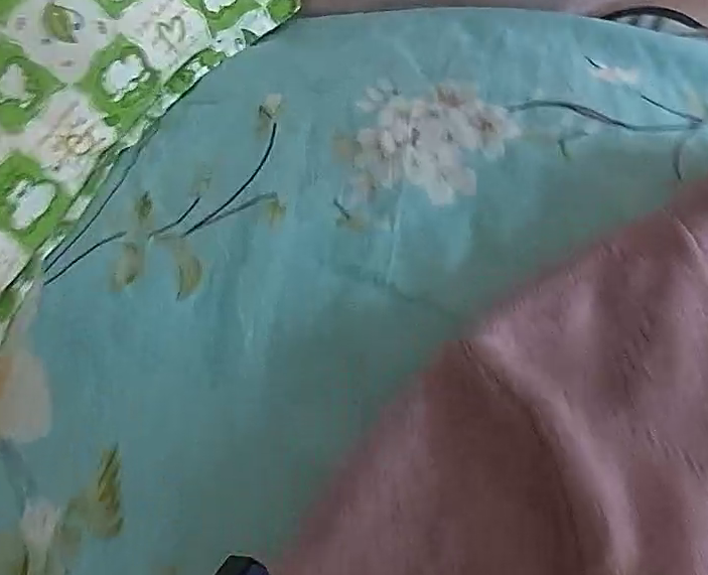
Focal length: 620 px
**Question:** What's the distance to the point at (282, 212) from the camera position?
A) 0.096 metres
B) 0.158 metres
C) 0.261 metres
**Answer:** C

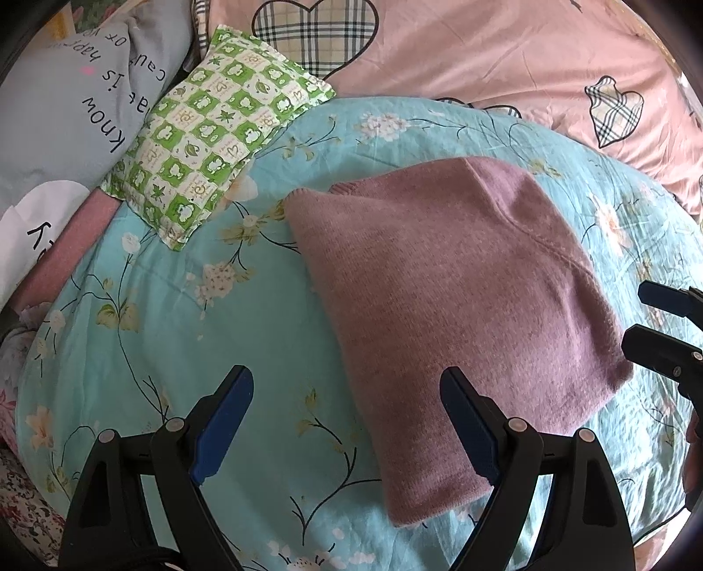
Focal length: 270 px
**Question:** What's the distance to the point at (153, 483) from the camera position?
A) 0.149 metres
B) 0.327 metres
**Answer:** A

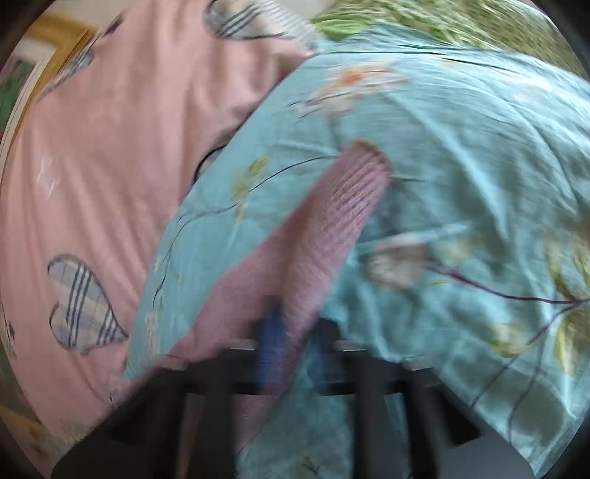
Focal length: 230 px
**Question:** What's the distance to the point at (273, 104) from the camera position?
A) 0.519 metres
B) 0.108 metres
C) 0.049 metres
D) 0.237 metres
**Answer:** D

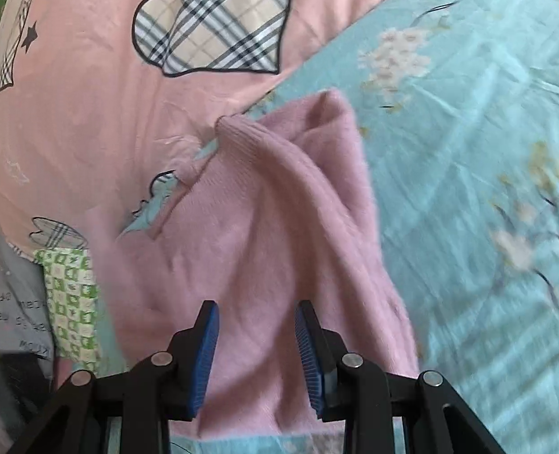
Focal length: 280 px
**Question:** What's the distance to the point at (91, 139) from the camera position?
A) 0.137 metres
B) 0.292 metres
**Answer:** B

